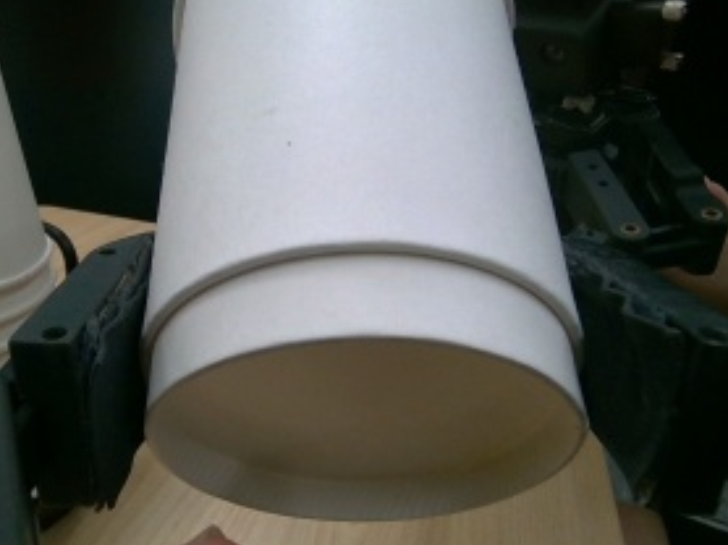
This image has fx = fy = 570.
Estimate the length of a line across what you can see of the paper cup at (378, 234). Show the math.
Actual span: about 5.7 cm
Edges: (158, 234), (556, 234)
Span in pixels = 556 - 158 = 398 px
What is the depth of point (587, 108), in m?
0.192
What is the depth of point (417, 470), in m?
0.097
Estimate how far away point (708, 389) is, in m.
0.069
